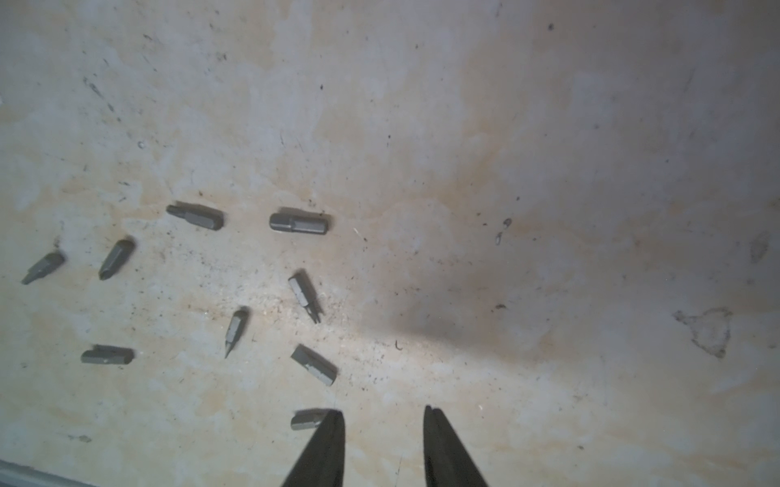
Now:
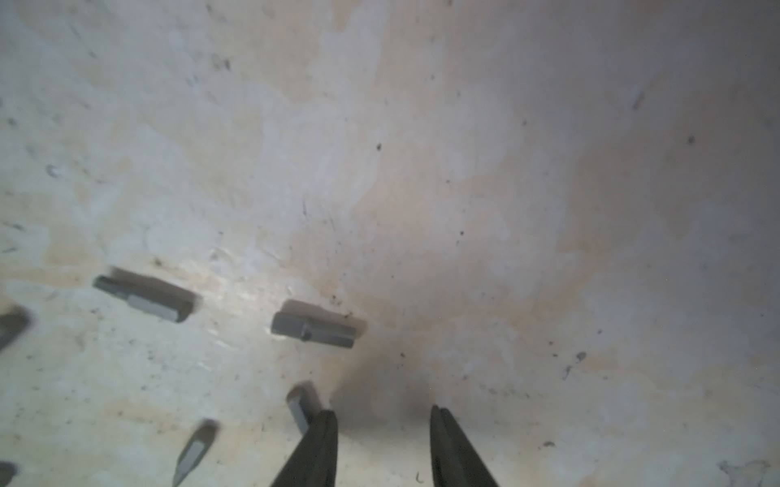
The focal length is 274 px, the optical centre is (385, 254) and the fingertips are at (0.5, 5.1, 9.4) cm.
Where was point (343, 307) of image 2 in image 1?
[318, 207]
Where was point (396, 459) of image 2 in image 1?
[377, 329]
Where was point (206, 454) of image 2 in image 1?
[244, 332]
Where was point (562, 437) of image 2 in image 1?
[510, 298]
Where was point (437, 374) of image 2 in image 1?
[394, 252]
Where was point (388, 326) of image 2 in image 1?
[351, 217]
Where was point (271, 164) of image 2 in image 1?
[257, 114]
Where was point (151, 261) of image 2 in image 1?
[196, 193]
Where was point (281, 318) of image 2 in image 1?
[275, 216]
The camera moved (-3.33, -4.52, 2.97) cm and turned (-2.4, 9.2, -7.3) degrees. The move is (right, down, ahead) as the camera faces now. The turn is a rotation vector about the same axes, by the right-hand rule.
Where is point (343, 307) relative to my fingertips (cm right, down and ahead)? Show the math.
Match in image 1: (318, 207)
Lens distortion: small
With the camera's turn undone = (318, 207) rotated by (2.4, -9.2, 7.3) degrees = (276, 181)
Disparity in y = 181 - 307 = -126 px
Pixels from centre = 181 - 254 = -73 px
Depth = (focal length × move down - pixels from centre × move ahead) / disparity = (274 × (-4.52) - (-73) × 2.97) / (-126) = (-1238.48 - (-216.81)) / (-126) = -1021.67 / (-126) = 8.1 cm
Right of the camera = (x - centre x) × depth / focal length = (343 - 385) × 8.1 / 274 = -1.2 cm
Down from the camera = (y - centre y) × depth / focal length = (307 - 254) × 8.1 / 274 = 1.6 cm
From the fingertips = (right, down, depth) - fingertips = (-1.2, 1.6, 8.1) - (0.5, 5.1, 9.4) = (-1.7, -3.5, -1.3) cm
Would closing now pinch that exact spot? no
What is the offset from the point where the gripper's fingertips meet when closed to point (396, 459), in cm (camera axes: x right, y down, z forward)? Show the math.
Match in image 1: (377, 329)
Lens distortion: small
With the camera's turn undone = (377, 329) rotated by (2.4, -9.2, 7.3) degrees = (324, 314)
Disparity in y = 314 - 459 = -145 px
Pixels from centre = 314 - 254 = 60 px
Depth = (focal length × move down - pixels from centre × move ahead) / disparity = (274 × (-4.52) - 60 × 2.97) / (-145) = (-1238.48 - 178.2) / (-145) = -1416.68 / (-145) = 9.8 cm
Right of the camera ≈ 0.4 cm
Down from the camera ≈ 6.8 cm
From the fingertips = (right, down, depth) - fingertips = (0.4, 6.8, 9.8) - (0.5, 5.1, 9.4) = (-0.1, 1.7, 0.4) cm
Would closing now pinch that exact spot? maybe
